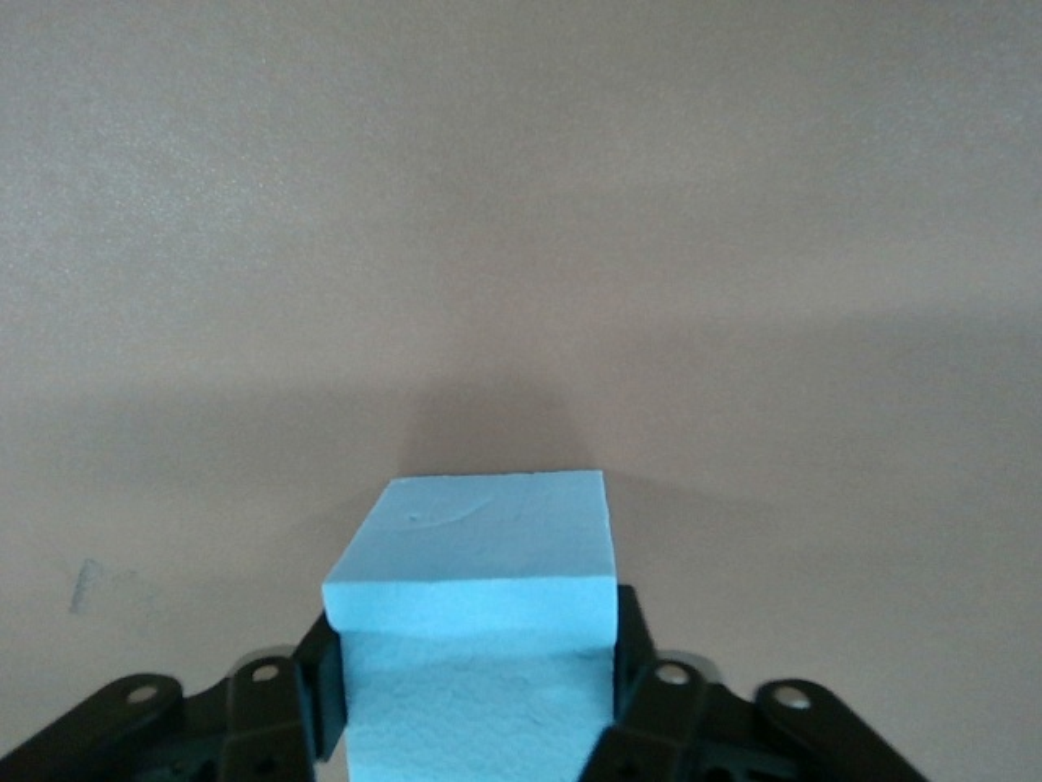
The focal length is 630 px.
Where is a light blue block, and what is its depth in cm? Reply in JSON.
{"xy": [472, 610], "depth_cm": 12.1}
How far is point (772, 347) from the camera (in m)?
0.17
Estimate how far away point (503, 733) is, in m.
0.13
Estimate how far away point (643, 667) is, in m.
0.11
